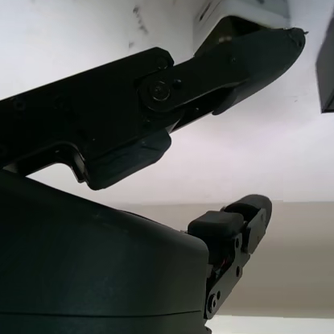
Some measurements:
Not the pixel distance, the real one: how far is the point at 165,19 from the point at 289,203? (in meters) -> roughly 0.638 m
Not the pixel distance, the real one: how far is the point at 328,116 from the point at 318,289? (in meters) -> roughly 0.715 m
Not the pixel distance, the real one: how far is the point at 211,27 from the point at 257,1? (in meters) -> roughly 0.026 m
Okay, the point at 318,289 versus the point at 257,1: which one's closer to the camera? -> Should be the point at 257,1.
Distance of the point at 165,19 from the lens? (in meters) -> Roughly 0.178 m from the viewpoint.
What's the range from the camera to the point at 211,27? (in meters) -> Somewhere near 0.161 m.
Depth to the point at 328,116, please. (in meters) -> Around 0.274 m.
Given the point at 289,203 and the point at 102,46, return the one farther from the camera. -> I think the point at 289,203.
